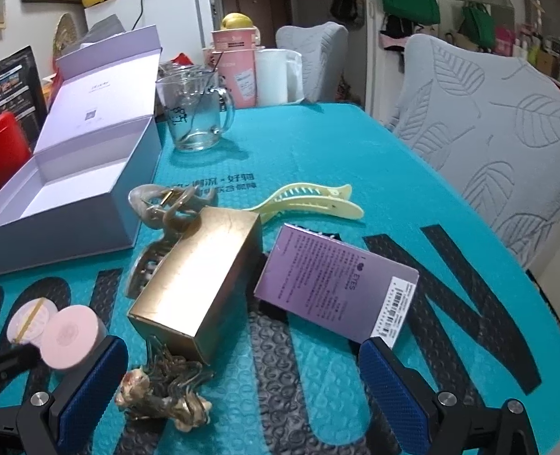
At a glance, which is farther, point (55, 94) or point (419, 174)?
point (55, 94)

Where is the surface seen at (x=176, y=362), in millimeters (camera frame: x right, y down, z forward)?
(-50, 66, 120)

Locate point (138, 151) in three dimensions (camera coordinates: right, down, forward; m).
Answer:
(-0.147, -0.084, 0.265)

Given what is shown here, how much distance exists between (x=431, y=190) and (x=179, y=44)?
1070 millimetres

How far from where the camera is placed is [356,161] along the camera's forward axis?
33.0cm

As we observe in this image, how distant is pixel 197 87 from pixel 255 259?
249 millimetres

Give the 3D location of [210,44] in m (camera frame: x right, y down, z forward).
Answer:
(-0.242, -0.726, 0.909)

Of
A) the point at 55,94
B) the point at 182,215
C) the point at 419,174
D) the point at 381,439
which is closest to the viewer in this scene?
the point at 381,439

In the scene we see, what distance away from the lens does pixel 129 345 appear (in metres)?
0.149

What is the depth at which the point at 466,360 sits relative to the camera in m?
0.134

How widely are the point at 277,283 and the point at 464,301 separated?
14.0cm

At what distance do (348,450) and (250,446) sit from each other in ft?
0.161

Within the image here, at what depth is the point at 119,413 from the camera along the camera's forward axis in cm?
11.3

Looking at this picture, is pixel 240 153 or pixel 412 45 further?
pixel 412 45

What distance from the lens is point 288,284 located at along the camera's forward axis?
0.538 feet

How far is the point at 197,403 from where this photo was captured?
10.3cm

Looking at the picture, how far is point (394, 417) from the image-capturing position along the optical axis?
0.072m

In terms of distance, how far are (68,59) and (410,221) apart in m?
0.646

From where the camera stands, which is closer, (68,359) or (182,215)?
(68,359)

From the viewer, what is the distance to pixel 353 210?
236mm

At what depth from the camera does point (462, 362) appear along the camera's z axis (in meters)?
0.133

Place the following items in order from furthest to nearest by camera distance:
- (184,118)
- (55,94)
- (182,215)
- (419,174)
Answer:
1. (55,94)
2. (184,118)
3. (419,174)
4. (182,215)

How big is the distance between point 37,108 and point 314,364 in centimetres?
60.8
